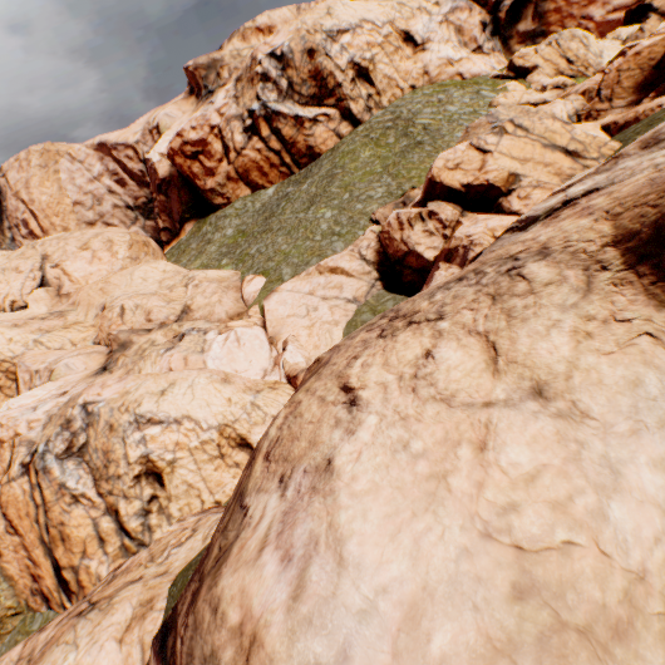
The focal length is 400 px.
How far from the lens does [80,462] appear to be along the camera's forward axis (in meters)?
19.4

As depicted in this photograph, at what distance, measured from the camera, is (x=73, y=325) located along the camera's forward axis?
37.5 meters

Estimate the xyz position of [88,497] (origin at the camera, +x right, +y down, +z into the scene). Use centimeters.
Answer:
(-1141, 767, 1812)

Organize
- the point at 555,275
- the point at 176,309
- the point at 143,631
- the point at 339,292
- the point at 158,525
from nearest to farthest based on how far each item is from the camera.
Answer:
the point at 555,275
the point at 143,631
the point at 158,525
the point at 339,292
the point at 176,309

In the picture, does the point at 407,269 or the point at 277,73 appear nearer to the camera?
the point at 407,269

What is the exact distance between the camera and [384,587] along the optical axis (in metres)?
1.09

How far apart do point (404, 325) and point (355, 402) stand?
3.28 feet

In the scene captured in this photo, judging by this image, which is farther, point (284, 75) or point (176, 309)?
point (284, 75)

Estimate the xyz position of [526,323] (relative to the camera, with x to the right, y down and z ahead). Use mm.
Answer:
(961, -50, 2083)

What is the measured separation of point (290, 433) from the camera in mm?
2295

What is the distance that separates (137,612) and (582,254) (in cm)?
580

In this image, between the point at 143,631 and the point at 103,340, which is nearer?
the point at 143,631

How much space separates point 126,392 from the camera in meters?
20.4

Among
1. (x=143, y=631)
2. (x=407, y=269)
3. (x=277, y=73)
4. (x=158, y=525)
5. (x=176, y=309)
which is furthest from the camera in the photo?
(x=277, y=73)

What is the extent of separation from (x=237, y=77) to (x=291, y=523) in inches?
2411

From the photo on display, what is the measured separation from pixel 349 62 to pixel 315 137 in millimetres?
9101

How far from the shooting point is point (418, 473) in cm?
151

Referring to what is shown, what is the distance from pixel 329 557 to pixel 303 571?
0.36 ft

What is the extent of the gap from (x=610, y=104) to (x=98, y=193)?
80434mm

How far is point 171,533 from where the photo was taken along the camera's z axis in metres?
6.36

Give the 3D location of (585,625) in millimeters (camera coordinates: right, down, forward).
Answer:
(669, 781, 1140)

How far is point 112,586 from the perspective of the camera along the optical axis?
5735mm

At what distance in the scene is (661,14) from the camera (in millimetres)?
47118
